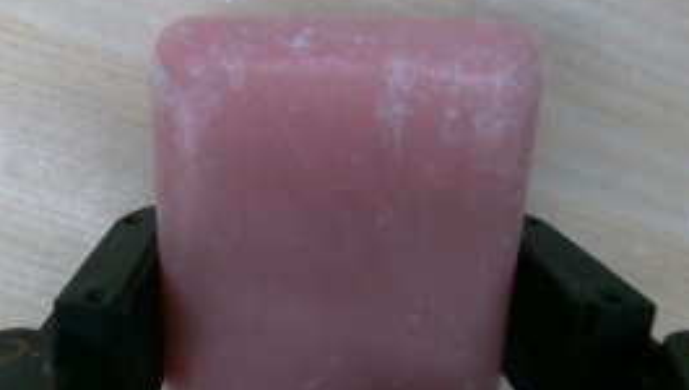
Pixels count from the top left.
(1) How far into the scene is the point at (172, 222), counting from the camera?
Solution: 7.3 cm.
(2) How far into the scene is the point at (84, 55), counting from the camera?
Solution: 9.6 cm.
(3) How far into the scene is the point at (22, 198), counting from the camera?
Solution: 10.2 cm.
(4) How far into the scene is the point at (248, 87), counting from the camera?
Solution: 6.7 cm.
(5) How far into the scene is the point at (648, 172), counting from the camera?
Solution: 11.3 cm.
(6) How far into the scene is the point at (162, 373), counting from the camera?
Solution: 7.9 cm.
